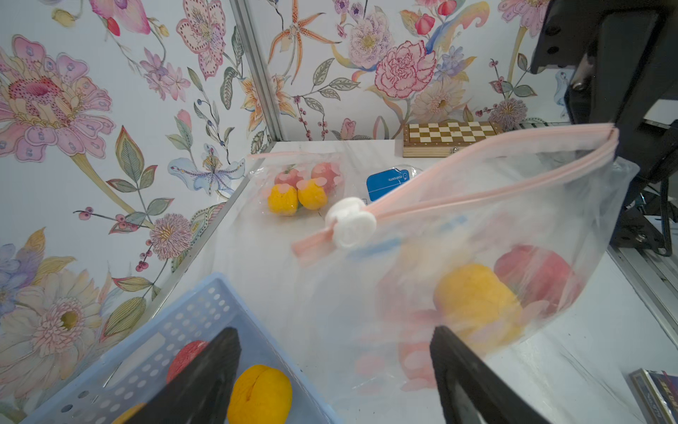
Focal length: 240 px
1. If this image were rotated 180 degrees, which side of the yellow fruit at (283, 202) would the gripper be on, left or right?
left
2. After a quarter turn to the right, which edge would the blue perforated basket at (93, 401) be closer to, the top or bottom?
top
3. Would the blue perforated basket at (93, 401) be left of centre in a horizontally flipped copy of this image?
no
4. Is the statement 'the yellow fruit at (283, 202) is to the right of the gripper, as the camera sees it' true or false?
false
